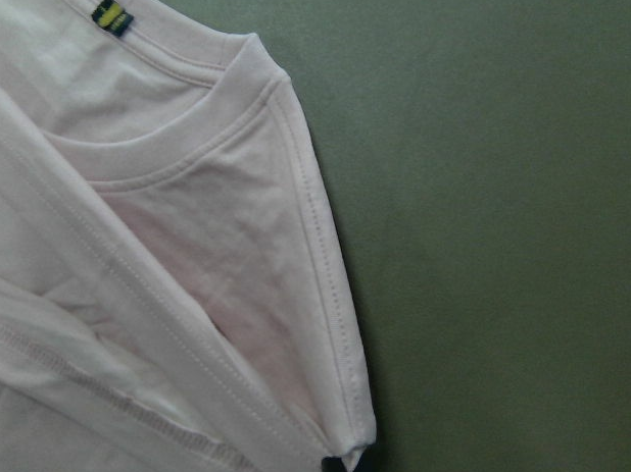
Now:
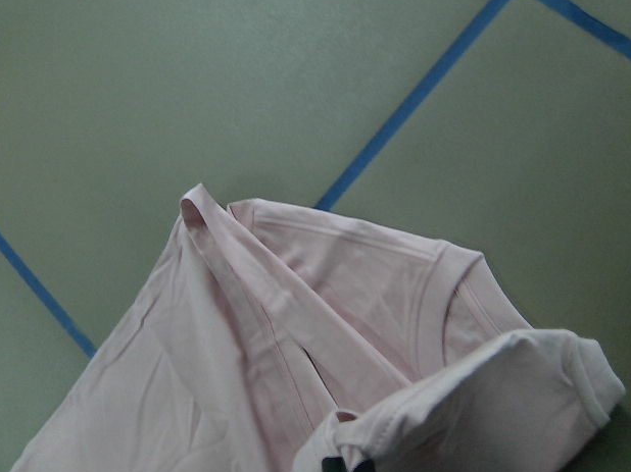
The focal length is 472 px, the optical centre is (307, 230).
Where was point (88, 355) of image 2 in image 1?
out of view
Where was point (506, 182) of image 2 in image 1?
out of view
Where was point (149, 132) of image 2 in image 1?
out of view
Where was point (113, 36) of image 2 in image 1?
out of view
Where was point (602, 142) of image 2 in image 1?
out of view
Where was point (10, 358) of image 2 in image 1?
out of view
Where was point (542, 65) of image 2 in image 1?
out of view
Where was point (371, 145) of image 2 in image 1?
out of view
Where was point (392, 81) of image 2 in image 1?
out of view
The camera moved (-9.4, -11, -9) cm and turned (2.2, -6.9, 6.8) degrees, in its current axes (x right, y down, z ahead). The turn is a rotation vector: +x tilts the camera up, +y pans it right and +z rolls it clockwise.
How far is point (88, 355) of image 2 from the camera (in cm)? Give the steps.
Same point in image 1: out of view, so can't triangulate
Estimated depth ≈ 36.1 cm
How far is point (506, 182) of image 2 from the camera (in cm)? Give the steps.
Same point in image 1: out of view, so can't triangulate
Estimated depth ≈ 29.1 cm
